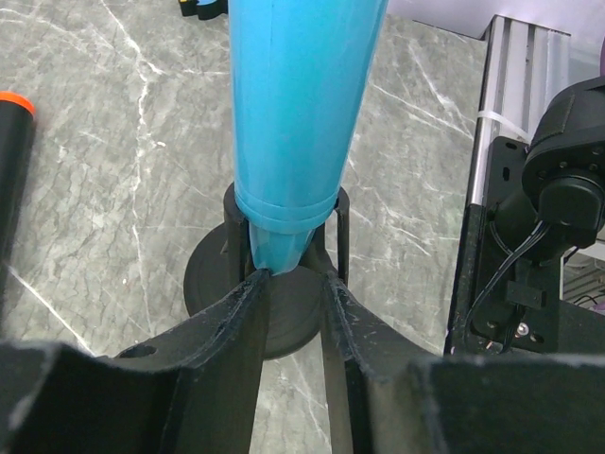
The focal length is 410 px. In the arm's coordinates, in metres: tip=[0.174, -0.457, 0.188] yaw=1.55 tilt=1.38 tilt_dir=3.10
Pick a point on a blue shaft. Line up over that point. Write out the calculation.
Blue shaft: pixel (302, 43)
Where the gripper would land: (292, 277)
Gap right in the image ~ -0.003 m
Gap up in the image ~ 0.018 m
Image right, in the arm's axes = (cos(yaw), sin(yaw)) = (cos(1.55), sin(1.55)) = (0.021, 1.000)
Image up, in the arm's axes = (-sin(yaw), cos(yaw)) = (-1.000, 0.021)
Move = gap right * image right + gap up * image up = -0.003 * (0.021, 1.000) + 0.018 * (-1.000, 0.021) = (-0.018, -0.003) m
Target = tip + move = (0.174, -0.457) + (-0.018, -0.003) = (0.156, -0.460) m
Distance to move = sqrt((-0.018)**2 + (-0.003)**2) = 0.018 m
Lined up before moving (within 0.02 m)? 0.018 < 0.02, so yes
